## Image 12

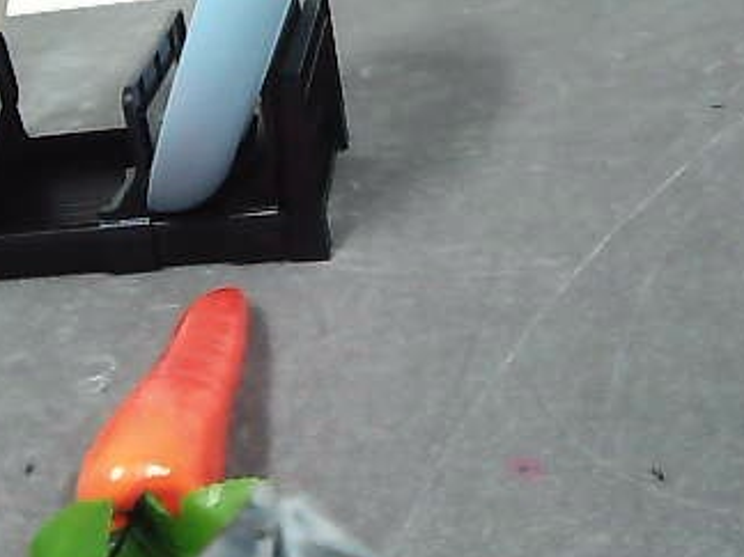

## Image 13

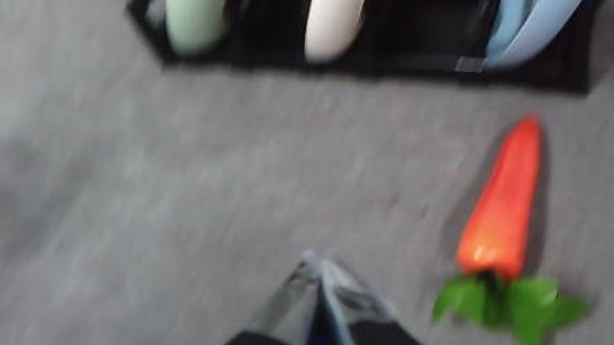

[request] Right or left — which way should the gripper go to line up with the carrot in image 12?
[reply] left
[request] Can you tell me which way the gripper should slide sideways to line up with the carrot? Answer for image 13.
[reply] right
